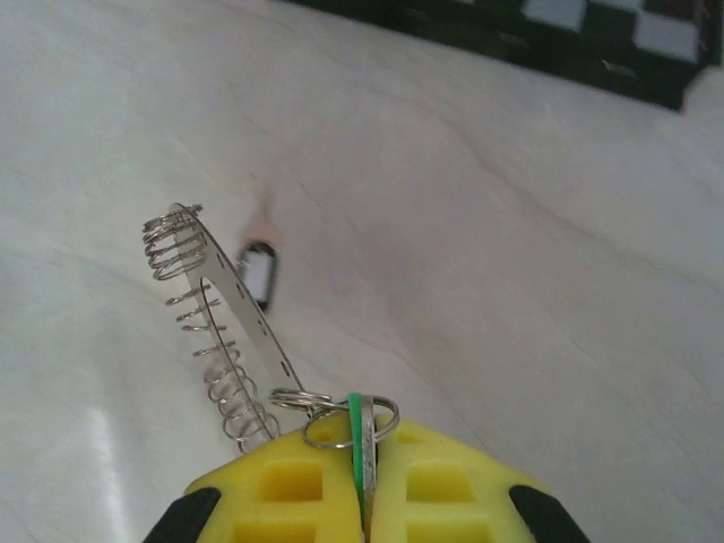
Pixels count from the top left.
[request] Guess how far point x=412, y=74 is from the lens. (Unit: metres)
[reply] Depth: 0.347 m.
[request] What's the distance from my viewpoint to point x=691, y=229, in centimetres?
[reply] About 29.0 cm from the camera.
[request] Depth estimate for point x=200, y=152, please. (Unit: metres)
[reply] Roughly 0.308 m from the viewpoint.
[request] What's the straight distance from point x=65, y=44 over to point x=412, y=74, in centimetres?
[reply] The distance is about 27.8 cm.
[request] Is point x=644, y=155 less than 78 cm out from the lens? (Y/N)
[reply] Y.
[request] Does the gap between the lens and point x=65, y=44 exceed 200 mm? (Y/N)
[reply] Y.
